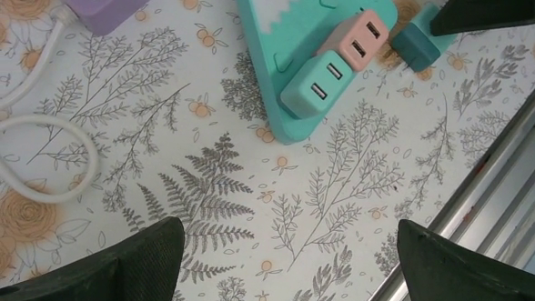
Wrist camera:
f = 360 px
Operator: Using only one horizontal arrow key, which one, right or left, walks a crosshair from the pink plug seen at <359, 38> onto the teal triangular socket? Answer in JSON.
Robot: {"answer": "left"}
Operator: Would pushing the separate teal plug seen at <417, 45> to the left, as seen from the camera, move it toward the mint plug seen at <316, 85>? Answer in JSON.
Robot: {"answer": "yes"}
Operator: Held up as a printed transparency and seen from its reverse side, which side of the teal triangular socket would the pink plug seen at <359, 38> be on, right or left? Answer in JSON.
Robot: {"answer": "left"}
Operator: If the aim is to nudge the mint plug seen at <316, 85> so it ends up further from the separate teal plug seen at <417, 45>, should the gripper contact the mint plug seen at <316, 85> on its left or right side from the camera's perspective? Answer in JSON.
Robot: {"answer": "right"}
